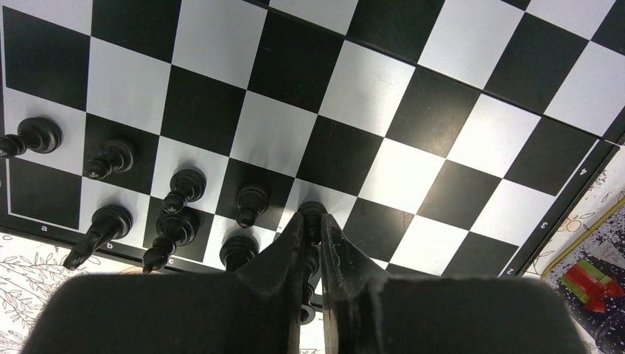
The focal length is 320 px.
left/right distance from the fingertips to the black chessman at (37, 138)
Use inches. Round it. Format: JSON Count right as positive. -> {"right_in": -5}
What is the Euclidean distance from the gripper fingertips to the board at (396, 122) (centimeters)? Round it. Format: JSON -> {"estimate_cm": 6}
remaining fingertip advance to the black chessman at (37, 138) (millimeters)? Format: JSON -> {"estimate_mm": 16}
